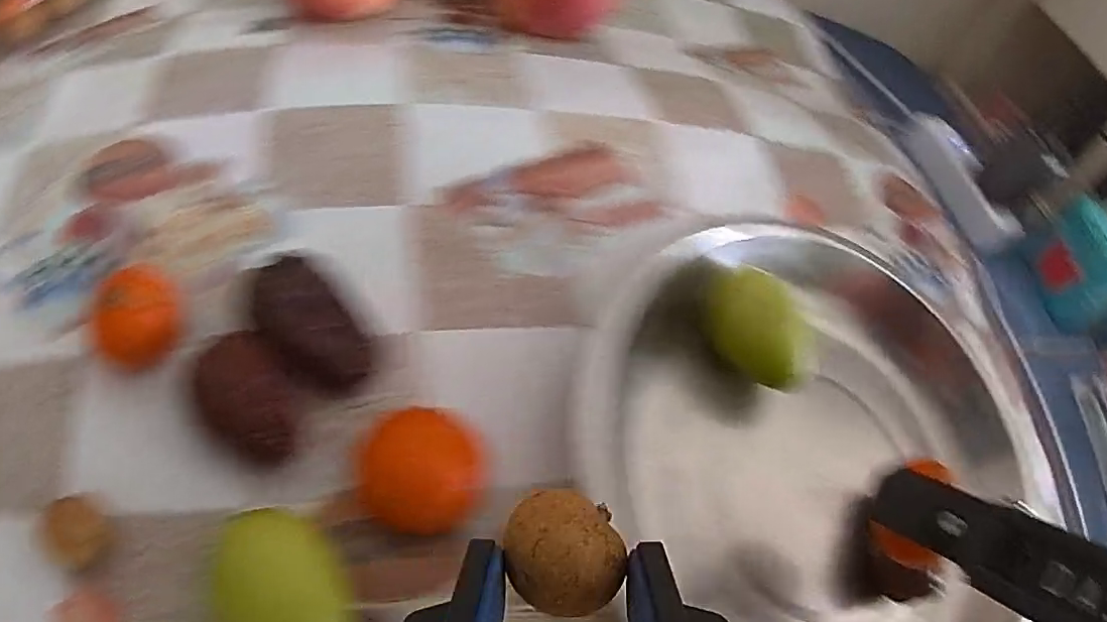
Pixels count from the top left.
Width across the orange at (421, 465), please.
Answer:
3.8cm
Order the steel bowl at (751, 483) and the small brown fruit at (561, 546) by distance to the camera: which is closest?
Answer:
the small brown fruit
Work out how far the green fruit at (281, 592) is from the camera's viewpoint.
Answer:
14.3cm
